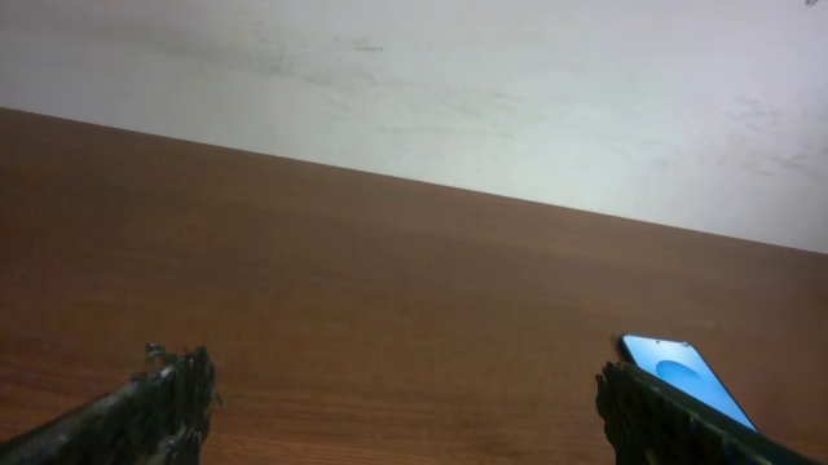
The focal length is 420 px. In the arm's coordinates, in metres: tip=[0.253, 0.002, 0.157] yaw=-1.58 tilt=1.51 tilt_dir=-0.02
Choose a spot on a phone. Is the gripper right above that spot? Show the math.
Phone: at (665, 357)
Going straight down, the gripper lands: below the image
Gap right in the image ≈ 0.263 m
Gap up in the image ≈ 0.209 m
Image right, in the arm's axes = (cos(yaw), sin(yaw)) = (cos(-1.58), sin(-1.58)) = (-0.009, -1.000)
Image up, in the arm's axes = (-sin(yaw), cos(yaw)) = (1.000, -0.009)
Move = gap right · image right + gap up · image up = 0.263 · (-0.009, -1.000) + 0.209 · (1.000, -0.009) = (0.207, -0.265) m
New position = tip + move = (0.253, 0.002) + (0.207, -0.265) = (0.460, -0.263) m
Distance to move = √(0.207² + (-0.265)²) = 0.336 m
Lined up (within 0.02 m)? 0.336 ≥ 0.02, so no
